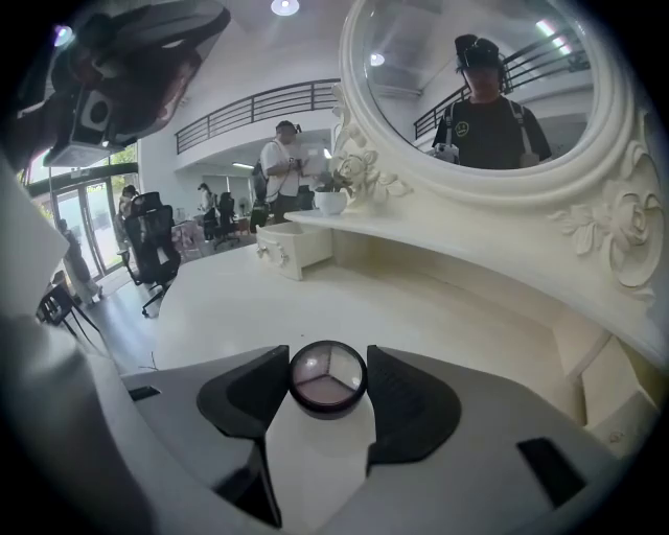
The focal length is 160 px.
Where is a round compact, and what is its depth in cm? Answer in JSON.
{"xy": [328, 372], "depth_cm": 8.5}
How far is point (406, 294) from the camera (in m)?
0.214
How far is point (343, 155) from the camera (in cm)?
31.9
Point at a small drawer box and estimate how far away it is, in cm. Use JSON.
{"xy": [289, 246], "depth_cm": 23.0}
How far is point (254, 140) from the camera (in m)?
2.452
